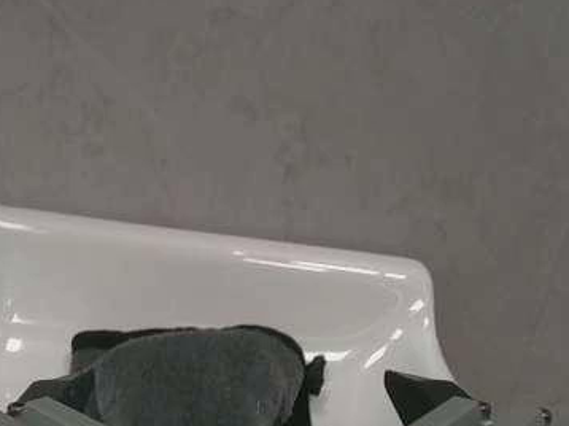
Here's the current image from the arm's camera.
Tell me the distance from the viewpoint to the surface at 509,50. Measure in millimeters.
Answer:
312 mm
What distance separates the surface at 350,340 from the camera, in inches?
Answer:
11.7 in
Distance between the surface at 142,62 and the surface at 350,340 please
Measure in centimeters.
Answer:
16.6 cm
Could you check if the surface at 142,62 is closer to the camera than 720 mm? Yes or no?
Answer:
yes
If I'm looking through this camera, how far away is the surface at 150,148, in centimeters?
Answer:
30.6 cm
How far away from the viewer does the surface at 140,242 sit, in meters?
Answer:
0.305 m
